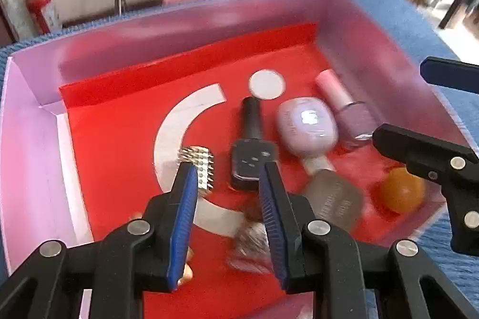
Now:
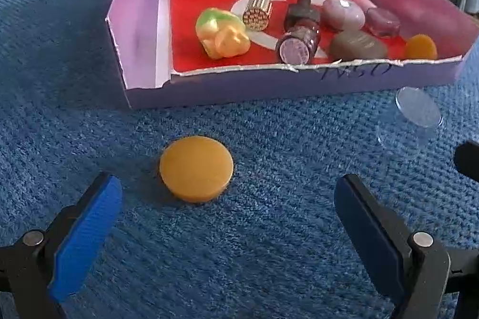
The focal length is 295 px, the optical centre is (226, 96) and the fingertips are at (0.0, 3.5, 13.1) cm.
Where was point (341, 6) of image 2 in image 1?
[306, 126]
